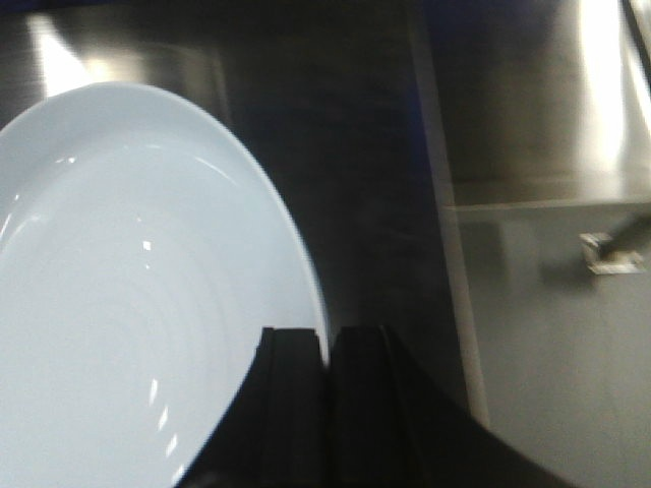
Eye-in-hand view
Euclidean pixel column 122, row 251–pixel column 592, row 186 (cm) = 70
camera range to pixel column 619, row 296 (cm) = 106
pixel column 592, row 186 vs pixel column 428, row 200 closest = pixel column 428, row 200
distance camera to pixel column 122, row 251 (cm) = 17
